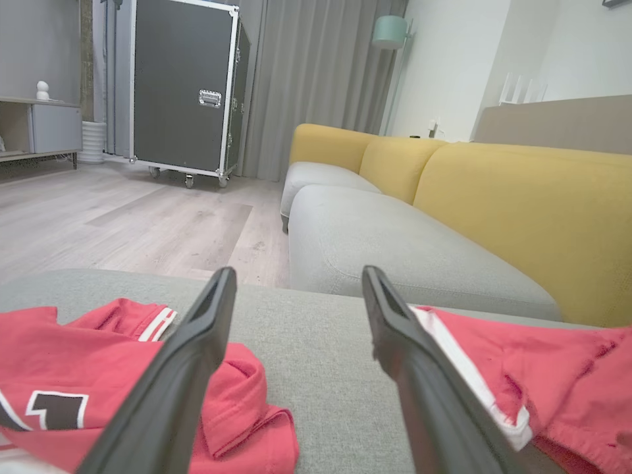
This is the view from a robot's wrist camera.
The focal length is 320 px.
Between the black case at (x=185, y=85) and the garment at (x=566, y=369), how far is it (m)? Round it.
Approx. 2.6 meters.

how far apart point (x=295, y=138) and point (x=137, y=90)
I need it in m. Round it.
Approx. 1.3 meters.

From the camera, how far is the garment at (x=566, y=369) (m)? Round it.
Approx. 0.3 meters.

